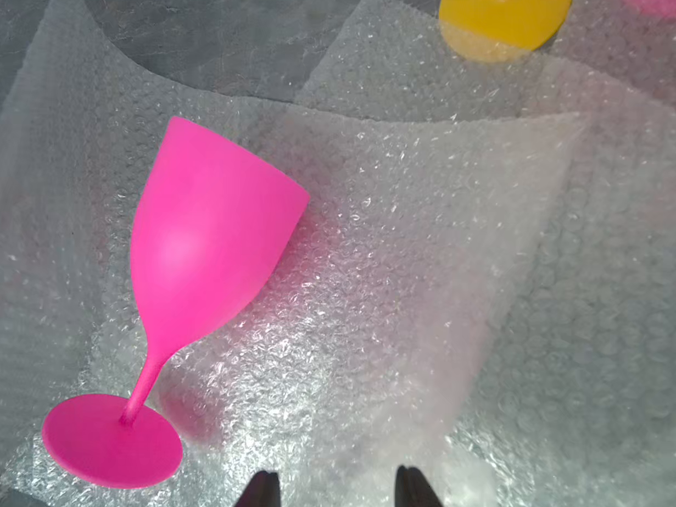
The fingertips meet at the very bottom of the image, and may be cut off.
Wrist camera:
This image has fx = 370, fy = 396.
distance left right from fingers to the bubble wrap tube @ (326, 389)? No need to be exact. Use a full sentence. Answer: Lining my fingers up with the bubble wrap tube @ (326, 389) takes a sideways move of 8 mm to the left.
How much distance separates the camera from the bubble wrap tube @ (326, 389)? No need to be exact. Use a full sentence. Answer: The depth of the bubble wrap tube @ (326, 389) is 217 mm.
